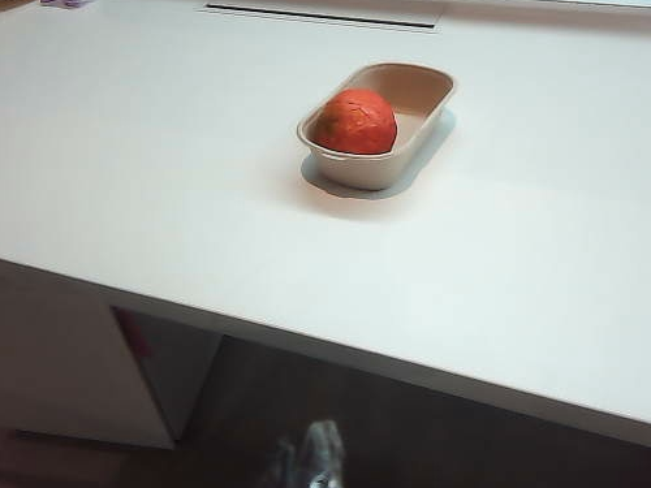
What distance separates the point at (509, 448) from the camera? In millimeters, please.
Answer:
1148mm.
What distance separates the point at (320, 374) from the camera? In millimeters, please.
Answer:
1314mm.
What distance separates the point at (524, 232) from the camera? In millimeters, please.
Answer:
487mm.
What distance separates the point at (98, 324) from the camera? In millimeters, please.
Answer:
938mm.
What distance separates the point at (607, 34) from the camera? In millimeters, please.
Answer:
760mm.
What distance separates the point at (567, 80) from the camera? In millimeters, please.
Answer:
678mm.
